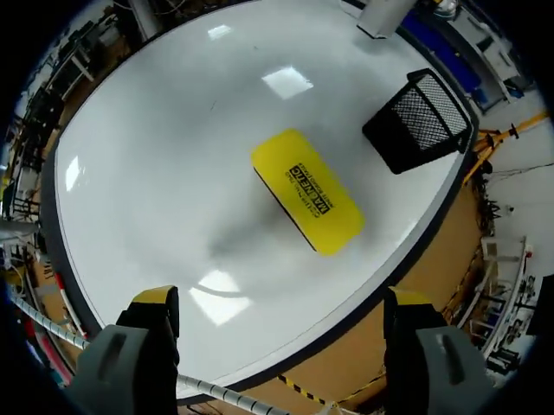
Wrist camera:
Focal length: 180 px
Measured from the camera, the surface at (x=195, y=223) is 16.2 centimeters away.
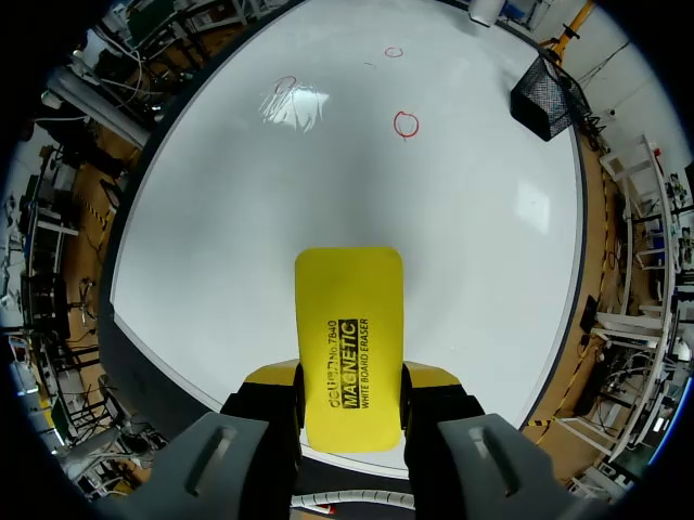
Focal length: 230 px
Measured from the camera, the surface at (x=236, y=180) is 19.7 centimeters away.
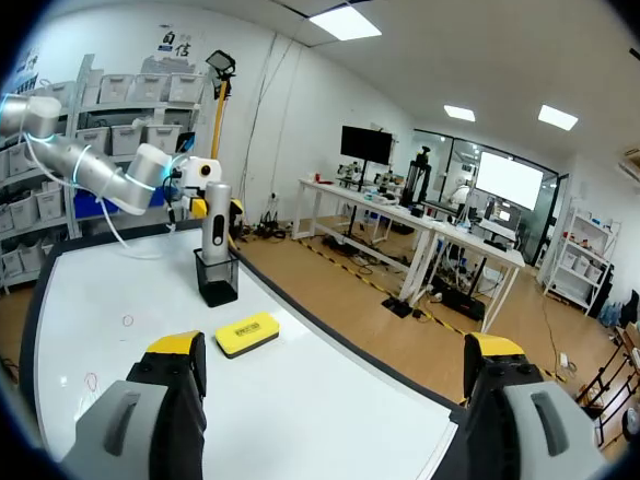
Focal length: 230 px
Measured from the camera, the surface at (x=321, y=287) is 197.9 centimeters away.
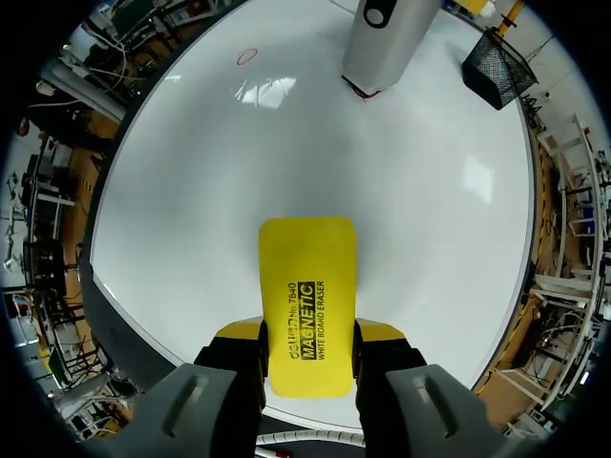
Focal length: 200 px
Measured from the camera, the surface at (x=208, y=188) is 16.4 centimeters away.
